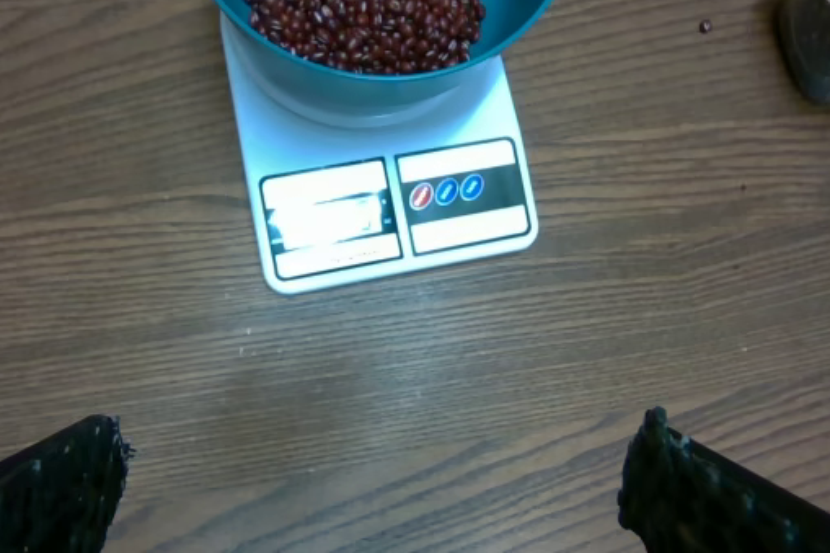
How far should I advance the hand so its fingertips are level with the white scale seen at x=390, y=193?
Approx. 202 millimetres

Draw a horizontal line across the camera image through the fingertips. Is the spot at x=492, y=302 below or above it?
Above

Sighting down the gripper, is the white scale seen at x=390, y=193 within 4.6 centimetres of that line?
Yes

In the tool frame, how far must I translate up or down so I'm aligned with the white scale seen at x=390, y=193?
Down 21 millimetres

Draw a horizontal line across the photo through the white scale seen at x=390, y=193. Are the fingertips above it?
No

